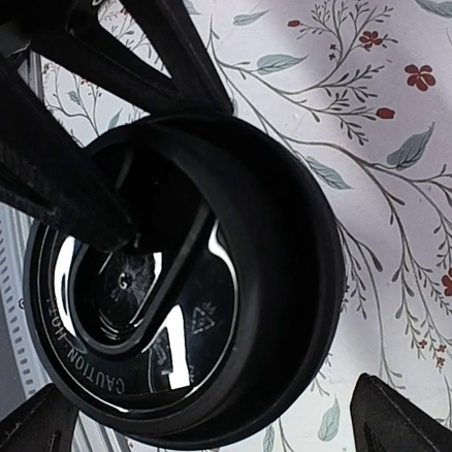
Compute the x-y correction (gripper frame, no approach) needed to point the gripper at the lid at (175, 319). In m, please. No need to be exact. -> left: 0.01 and up: 0.04
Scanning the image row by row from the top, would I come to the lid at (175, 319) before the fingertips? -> yes
